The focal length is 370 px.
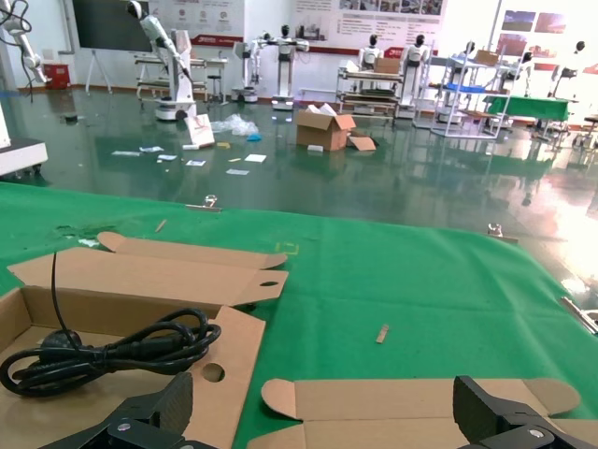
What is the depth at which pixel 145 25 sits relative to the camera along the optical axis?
3870mm

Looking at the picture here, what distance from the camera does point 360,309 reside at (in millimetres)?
486

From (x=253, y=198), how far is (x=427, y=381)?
8.114 ft

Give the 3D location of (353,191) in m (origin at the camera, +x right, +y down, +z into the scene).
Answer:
(0.435, -0.294, 3.035)

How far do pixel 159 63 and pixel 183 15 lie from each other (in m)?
0.80

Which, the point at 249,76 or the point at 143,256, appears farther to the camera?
the point at 249,76

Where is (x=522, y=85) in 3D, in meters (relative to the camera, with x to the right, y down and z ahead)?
(2.951, -1.880, 4.819)

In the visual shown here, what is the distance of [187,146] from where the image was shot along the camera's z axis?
3781mm

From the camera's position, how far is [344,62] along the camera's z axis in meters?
5.38

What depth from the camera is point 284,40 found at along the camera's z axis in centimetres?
524.1

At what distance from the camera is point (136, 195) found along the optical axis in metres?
2.69

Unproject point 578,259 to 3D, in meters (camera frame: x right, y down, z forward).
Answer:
(1.700, 0.200, 2.215)

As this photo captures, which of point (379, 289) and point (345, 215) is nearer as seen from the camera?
point (379, 289)

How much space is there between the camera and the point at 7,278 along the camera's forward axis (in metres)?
0.49

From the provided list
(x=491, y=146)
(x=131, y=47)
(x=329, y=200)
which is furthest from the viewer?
(x=131, y=47)

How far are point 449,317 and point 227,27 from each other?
5832mm

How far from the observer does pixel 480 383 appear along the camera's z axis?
380 millimetres

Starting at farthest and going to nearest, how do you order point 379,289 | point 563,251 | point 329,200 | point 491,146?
1. point 491,146
2. point 329,200
3. point 563,251
4. point 379,289

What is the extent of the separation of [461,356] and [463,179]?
3.38 metres

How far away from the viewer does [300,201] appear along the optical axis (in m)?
2.78

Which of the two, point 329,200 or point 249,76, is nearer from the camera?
point 329,200

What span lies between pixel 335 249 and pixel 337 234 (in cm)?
5.8

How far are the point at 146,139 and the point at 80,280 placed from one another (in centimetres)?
384.9
